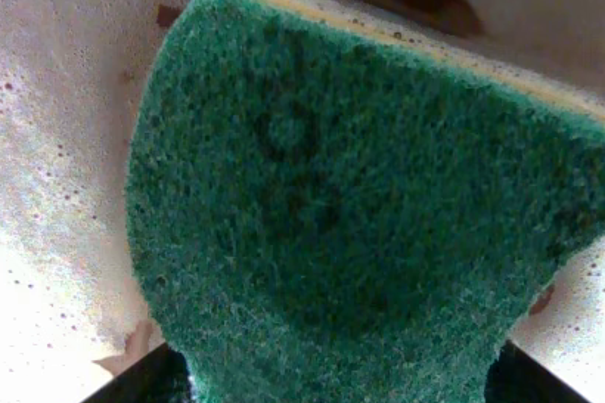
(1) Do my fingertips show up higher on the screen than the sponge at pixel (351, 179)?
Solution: No.
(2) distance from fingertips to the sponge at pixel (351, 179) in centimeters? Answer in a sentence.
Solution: The sponge at pixel (351, 179) lies roughly 4.7 cm from the fingertips.
